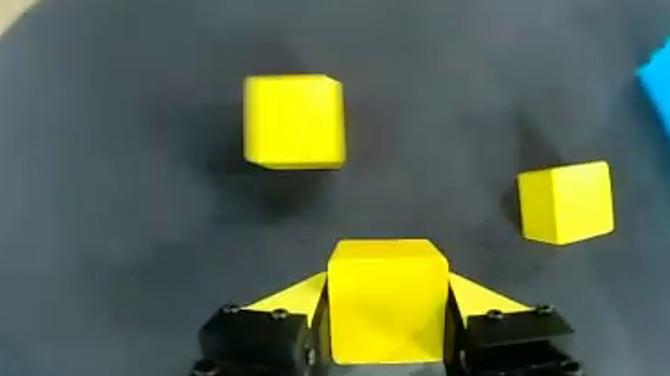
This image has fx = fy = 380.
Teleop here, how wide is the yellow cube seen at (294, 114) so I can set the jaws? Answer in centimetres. 3.4
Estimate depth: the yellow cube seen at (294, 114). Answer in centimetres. 12.7
